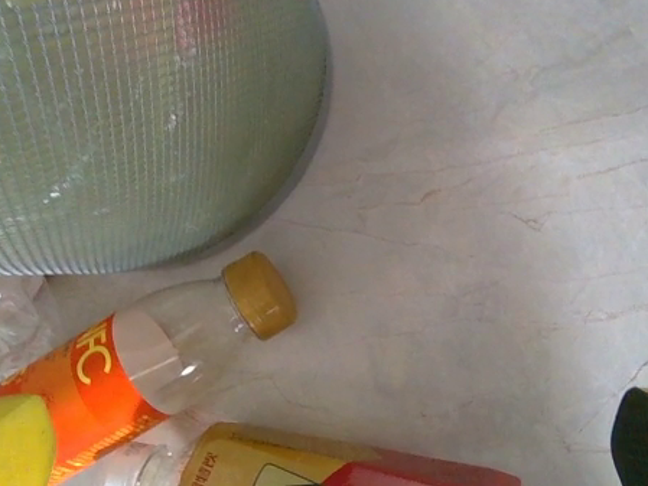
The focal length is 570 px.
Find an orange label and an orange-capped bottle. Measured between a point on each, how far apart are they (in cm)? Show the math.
Orange label: at (97, 411), depth ≈ 24.9 cm
Orange-capped bottle: at (146, 364), depth ≈ 25.3 cm
Difference in the image plane ≈ 2.9 cm
Depth difference = 25.3 - 24.9 = 0.4 cm
Total distance = sqrt(difference in the image plane^2 + depth difference^2) = sqrt(2.9^2 + 0.4^2) = 2.9 cm
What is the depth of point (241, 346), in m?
0.280
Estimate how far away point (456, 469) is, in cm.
23.6
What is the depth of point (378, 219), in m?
0.290
